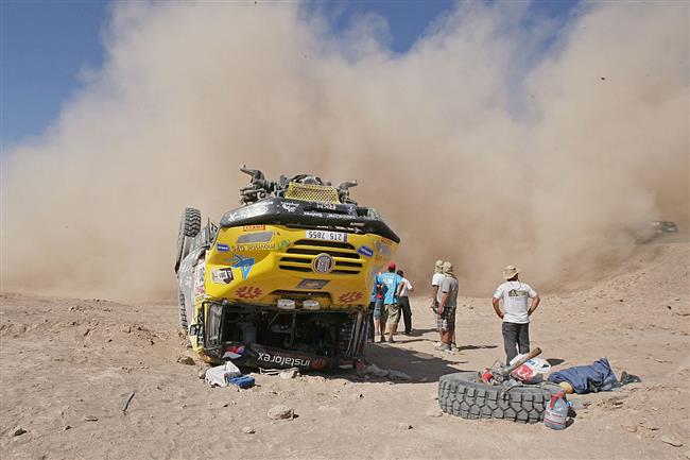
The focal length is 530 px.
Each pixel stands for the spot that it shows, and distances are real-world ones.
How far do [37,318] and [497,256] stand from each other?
13697mm

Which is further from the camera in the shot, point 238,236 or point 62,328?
point 62,328

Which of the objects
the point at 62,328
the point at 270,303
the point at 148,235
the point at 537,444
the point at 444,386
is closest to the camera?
the point at 537,444

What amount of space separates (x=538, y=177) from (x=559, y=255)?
3713 mm

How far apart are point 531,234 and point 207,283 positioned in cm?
1474

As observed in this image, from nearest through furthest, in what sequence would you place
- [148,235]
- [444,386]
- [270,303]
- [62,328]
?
[444,386]
[270,303]
[62,328]
[148,235]

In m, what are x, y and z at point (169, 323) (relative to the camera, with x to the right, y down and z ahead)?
(-3.09, 1.64, 9.38)

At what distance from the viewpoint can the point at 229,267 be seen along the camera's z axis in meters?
5.00

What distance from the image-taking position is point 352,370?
5.98 metres

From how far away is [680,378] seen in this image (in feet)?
15.5

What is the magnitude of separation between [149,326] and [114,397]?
15.1ft

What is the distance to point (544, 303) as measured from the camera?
42.6ft

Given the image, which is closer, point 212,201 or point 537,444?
point 537,444

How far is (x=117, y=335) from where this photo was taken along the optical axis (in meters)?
6.79

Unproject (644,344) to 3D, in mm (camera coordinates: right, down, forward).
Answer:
(4527, 1731, 8039)

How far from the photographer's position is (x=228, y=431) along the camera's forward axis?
11.9 ft

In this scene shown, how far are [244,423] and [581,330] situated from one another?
7.53 meters

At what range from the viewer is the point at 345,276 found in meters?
5.14

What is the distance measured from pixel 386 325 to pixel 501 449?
26.0 ft

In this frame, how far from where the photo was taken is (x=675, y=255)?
14117 mm

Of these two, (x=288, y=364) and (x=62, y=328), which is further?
(x=62, y=328)

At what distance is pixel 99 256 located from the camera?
684 inches

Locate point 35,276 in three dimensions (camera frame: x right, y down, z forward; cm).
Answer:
(-980, 148, 1686)
